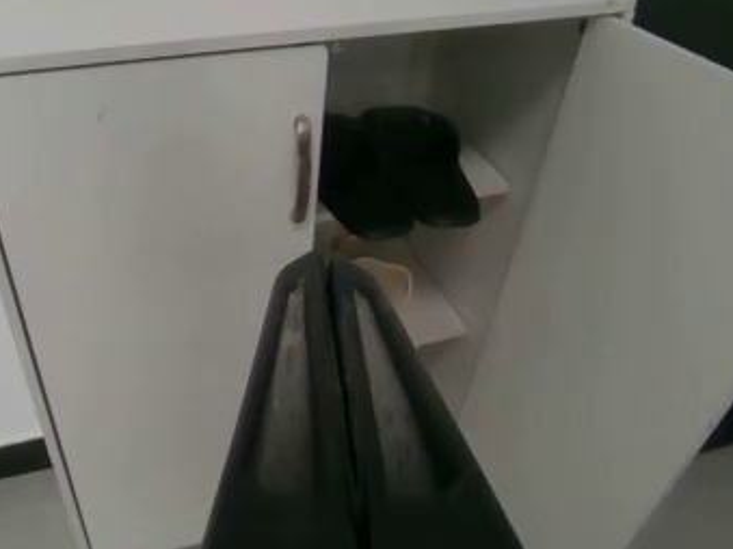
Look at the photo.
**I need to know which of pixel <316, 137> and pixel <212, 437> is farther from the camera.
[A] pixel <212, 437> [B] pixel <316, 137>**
A

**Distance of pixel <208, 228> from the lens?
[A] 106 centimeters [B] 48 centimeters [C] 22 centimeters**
B

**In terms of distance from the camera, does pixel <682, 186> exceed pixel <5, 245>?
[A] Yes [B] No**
A

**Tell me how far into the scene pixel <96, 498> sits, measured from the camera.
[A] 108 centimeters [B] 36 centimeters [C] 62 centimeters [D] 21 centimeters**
C

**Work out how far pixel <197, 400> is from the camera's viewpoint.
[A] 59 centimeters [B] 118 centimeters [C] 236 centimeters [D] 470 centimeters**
A

